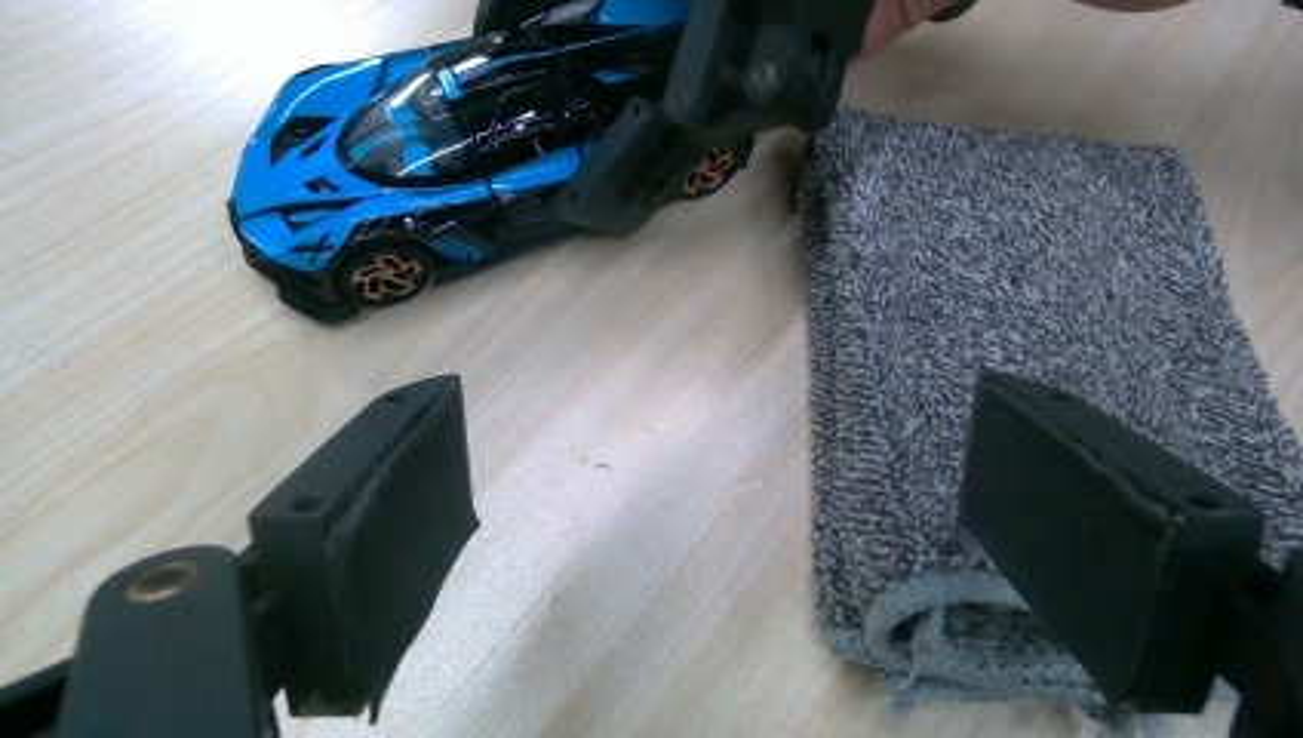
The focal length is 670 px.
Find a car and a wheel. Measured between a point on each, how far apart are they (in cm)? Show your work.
Car: pixel (419, 146), depth: about 16.8 cm
Wheel: pixel (385, 272), depth: about 16.6 cm
Offset across the image: about 3.3 cm
Depth offset = 16.8 - 16.6 = 0.2 cm
Total distance = sqrt(offset across the image^2 + depth offset^2) = sqrt(3.3^2 + 0.2^2) = 3.3 cm
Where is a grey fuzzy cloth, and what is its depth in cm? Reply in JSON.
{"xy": [1012, 253], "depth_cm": 16.5}
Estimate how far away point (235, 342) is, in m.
0.168
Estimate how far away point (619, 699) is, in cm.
13.5
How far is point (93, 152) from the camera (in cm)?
19.6
